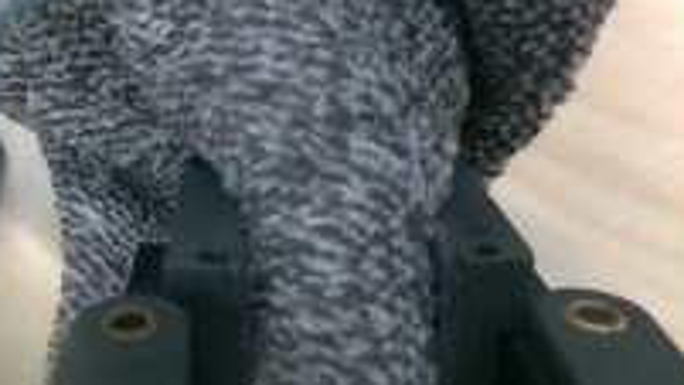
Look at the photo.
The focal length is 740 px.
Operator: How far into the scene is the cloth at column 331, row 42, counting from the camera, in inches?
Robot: roughly 3.0 in
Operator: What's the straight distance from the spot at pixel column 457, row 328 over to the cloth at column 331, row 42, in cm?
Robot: roughly 3.2 cm
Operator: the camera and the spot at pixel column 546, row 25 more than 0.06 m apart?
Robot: yep
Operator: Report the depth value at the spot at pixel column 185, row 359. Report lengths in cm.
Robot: roughly 6.1 cm
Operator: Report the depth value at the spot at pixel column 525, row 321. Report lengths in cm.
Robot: roughly 7.4 cm
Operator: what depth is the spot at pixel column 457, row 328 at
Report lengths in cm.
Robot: roughly 7.6 cm
